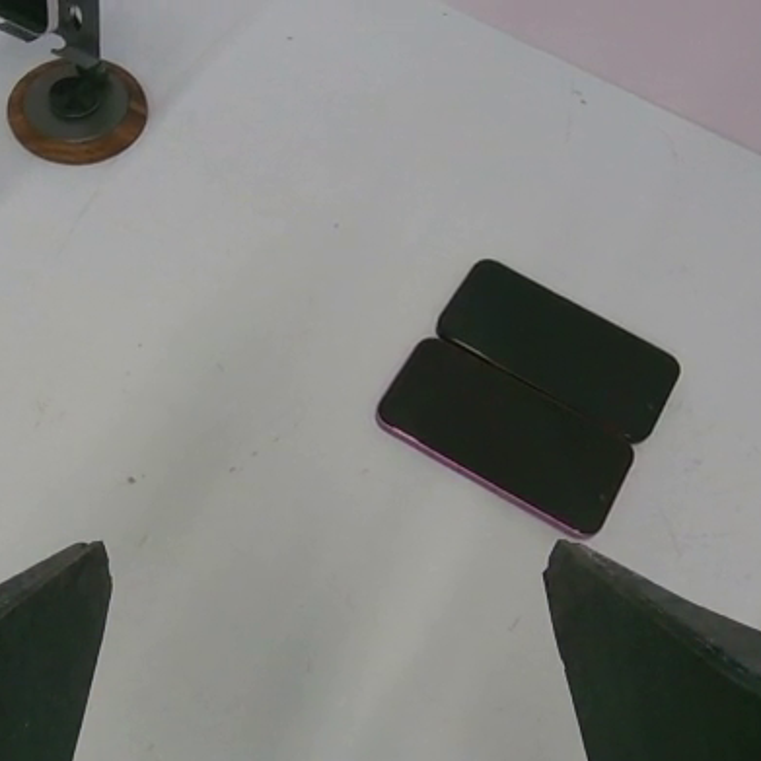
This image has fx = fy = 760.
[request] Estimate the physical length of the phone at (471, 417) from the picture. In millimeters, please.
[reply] about 143 mm
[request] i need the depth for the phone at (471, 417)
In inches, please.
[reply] about 17.6 in
